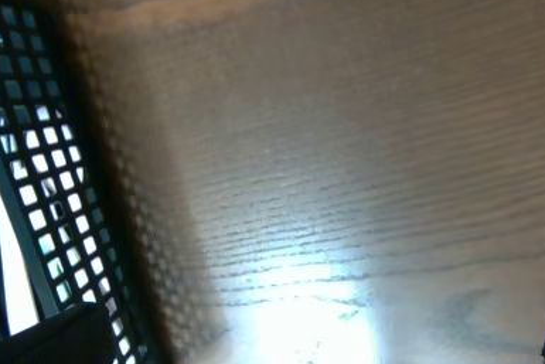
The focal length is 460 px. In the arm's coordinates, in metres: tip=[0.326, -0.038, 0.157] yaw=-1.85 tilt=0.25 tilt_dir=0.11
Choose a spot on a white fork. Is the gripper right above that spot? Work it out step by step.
White fork: at (19, 292)
Where the gripper would land: (355, 180)
Error right in the picture ≈ -0.214 m
Error up in the picture ≈ -0.078 m
Picture right, in the arm's axes = (cos(yaw), sin(yaw)) = (cos(-1.85), sin(-1.85)) = (-0.276, -0.961)
Picture up, in the arm's axes = (-sin(yaw), cos(yaw)) = (0.961, -0.276)
Move = error right × picture right + error up × picture up = -0.214 × (-0.276, -0.961) + (-0.078) × (0.961, -0.276) = (-0.016, 0.227) m
New position = tip + move = (0.326, -0.038) + (-0.016, 0.227) = (0.310, 0.189) m
Length of the move = √((-0.016)² + 0.227²) = 0.228 m
Lined up (within 0.02 m)? 0.228 ≥ 0.02, so no
